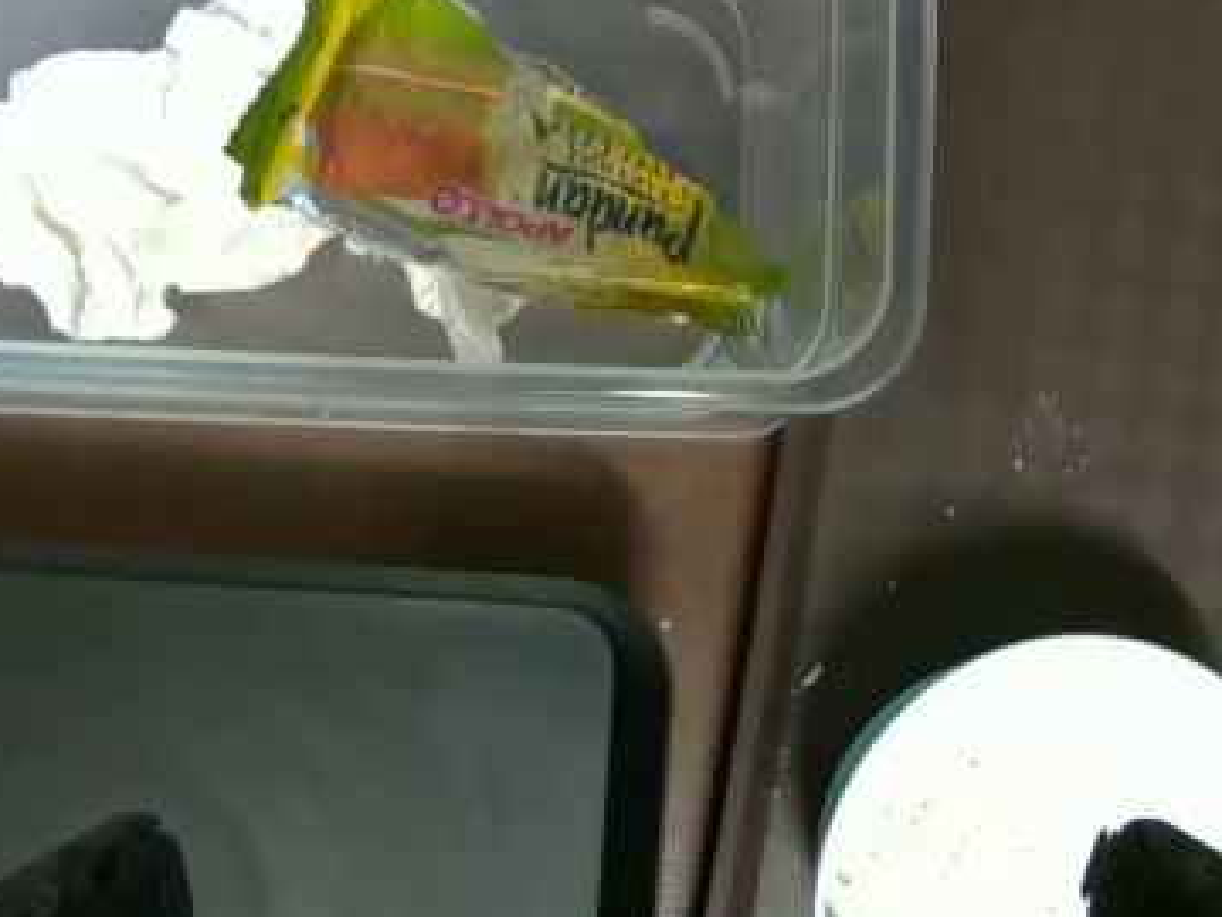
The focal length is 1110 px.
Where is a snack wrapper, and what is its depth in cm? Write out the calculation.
Location: (419, 134)
Edge pixels: (286, 60), (759, 297)
Size in pixels = √((759 − 286)² + (297 − 60)²) = 529 px
Actual size ≈ 10.8 cm
Depth = focal length × actual size ÷ size in pixels = 1110 × 10.8 ÷ 529 = 22.7 cm
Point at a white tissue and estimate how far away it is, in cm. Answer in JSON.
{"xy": [103, 215], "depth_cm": 24.3}
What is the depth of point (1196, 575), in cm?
29.8
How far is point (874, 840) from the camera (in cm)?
27.9
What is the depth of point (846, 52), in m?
0.21
